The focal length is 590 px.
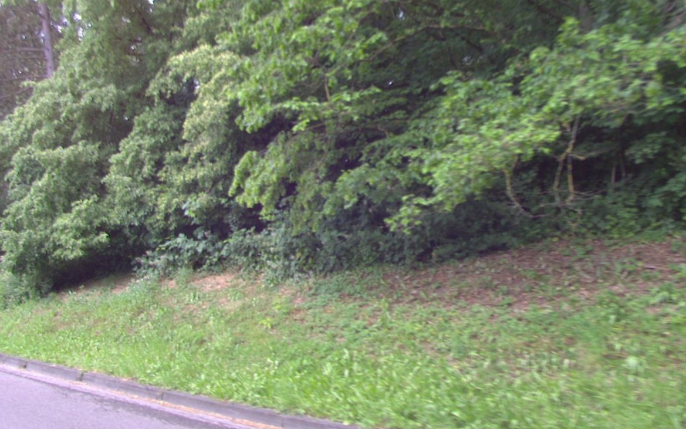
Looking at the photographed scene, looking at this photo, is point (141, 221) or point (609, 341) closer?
point (609, 341)

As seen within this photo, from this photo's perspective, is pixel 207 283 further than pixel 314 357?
Yes

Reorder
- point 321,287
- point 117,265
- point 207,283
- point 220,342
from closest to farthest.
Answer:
point 220,342 → point 321,287 → point 207,283 → point 117,265

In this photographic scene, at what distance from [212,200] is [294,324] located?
4747mm

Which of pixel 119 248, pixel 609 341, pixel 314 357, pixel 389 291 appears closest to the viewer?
pixel 609 341

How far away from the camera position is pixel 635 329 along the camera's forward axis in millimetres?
5798

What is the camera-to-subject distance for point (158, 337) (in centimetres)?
946

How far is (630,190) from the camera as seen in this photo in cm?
859

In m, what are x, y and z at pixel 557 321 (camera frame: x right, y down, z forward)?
(2.28, 1.12, 6.31)

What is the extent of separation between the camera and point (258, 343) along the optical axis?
316 inches

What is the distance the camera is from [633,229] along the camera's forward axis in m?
8.04

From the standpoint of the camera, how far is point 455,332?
6.67 m

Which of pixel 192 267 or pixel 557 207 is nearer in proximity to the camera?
pixel 557 207

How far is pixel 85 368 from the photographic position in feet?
28.6

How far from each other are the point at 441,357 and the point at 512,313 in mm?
1120

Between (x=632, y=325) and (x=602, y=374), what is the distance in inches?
36.4

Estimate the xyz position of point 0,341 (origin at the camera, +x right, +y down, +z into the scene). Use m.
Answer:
(-7.49, 2.67, 12.23)

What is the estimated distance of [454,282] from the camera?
27.8ft

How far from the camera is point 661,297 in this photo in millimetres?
6144

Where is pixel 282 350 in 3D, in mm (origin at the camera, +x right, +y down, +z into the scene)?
(-801, 1747, 7579)

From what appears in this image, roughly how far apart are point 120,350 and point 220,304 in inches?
74.0

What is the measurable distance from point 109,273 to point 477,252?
10990 millimetres

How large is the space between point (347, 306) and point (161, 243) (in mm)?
5977
